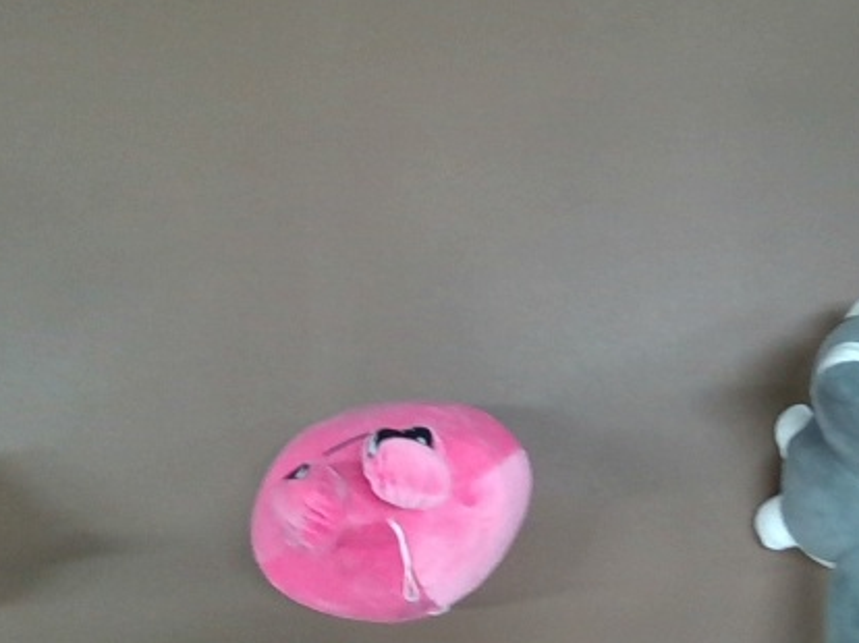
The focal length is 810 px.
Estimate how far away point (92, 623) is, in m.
0.624
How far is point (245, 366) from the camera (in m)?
0.621
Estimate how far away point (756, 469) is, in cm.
62.5
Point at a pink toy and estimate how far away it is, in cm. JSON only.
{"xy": [389, 507], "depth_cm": 46.9}
